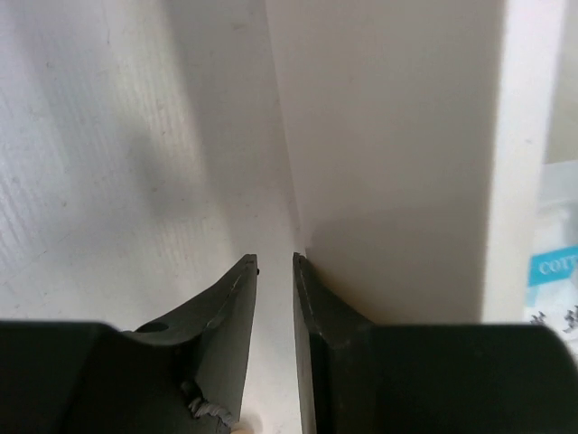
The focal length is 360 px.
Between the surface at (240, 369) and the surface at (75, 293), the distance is 11.5 cm.
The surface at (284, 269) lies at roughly 22.7 cm from the camera.
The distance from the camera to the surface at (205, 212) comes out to 19.1 cm.
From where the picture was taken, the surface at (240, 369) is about 9.9 cm away.
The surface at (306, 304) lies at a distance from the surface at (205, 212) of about 11.4 cm.
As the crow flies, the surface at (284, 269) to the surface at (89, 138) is 13.0 cm.
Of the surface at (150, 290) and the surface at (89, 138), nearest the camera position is the surface at (89, 138).
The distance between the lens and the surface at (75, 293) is 17.0 cm.
